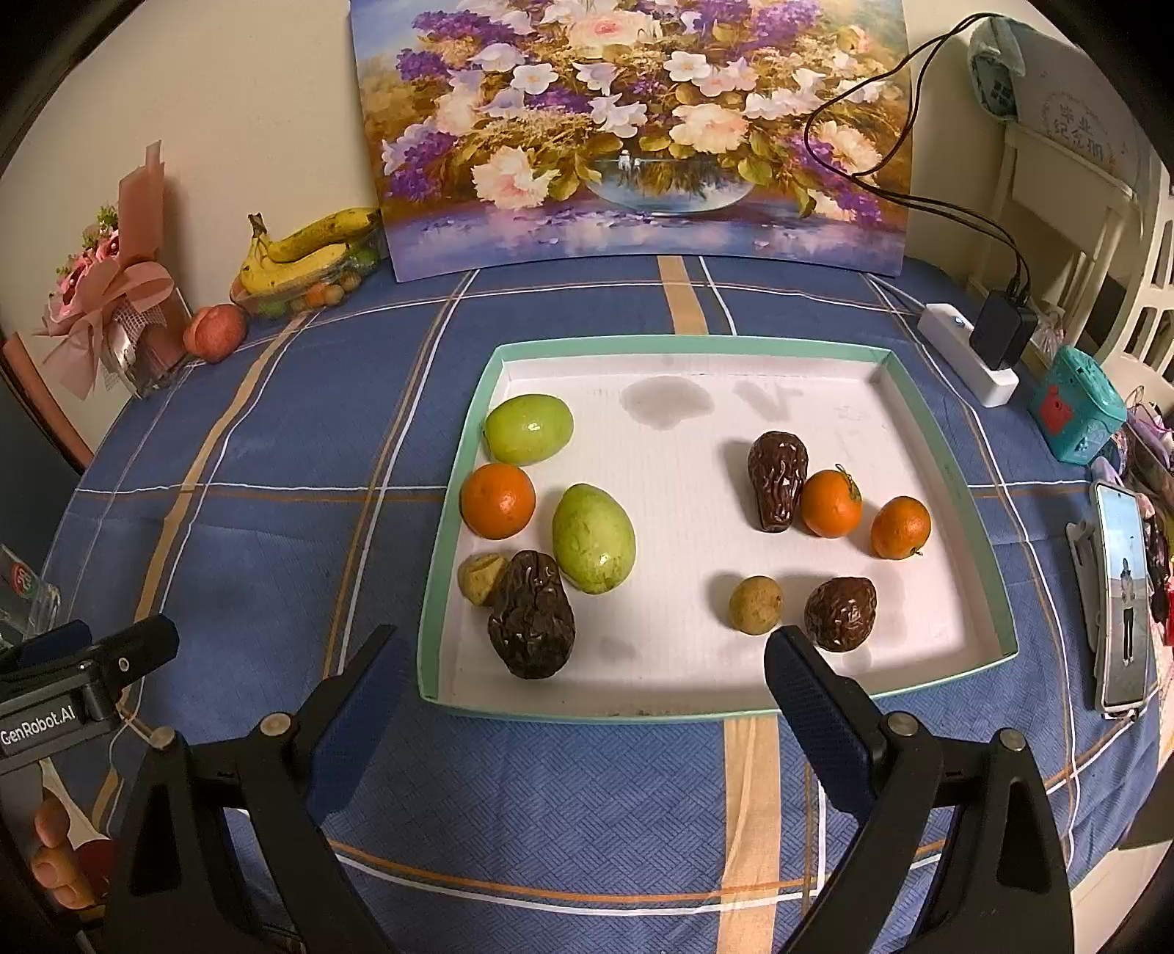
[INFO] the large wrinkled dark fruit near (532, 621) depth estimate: 18 centimeters
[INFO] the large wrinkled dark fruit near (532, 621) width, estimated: 3 centimeters
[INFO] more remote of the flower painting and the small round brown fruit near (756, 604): The flower painting
